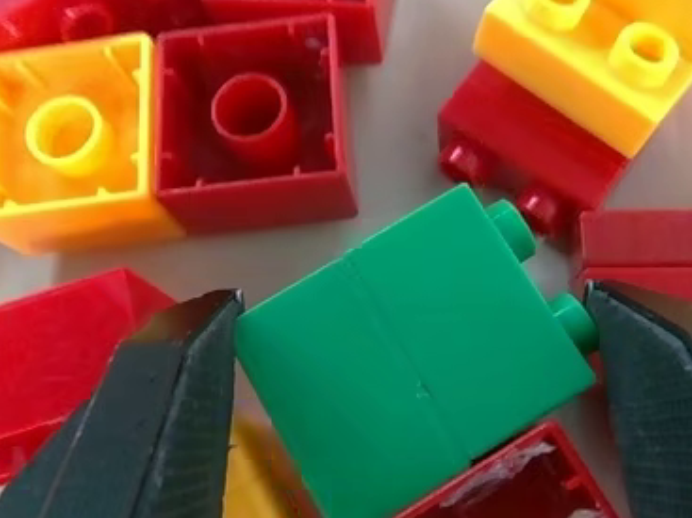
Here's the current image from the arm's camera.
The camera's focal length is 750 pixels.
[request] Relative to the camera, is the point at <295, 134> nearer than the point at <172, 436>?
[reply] no
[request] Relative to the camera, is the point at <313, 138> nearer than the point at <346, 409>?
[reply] no
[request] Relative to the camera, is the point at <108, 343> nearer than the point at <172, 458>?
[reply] no
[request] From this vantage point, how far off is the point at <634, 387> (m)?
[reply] Close to 0.086 metres.
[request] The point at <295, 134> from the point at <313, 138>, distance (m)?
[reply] Roughly 0.004 metres in a straight line.
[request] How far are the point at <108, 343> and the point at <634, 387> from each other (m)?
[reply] ~0.068 metres
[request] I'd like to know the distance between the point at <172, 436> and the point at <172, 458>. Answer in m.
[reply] 0.002 metres or so.
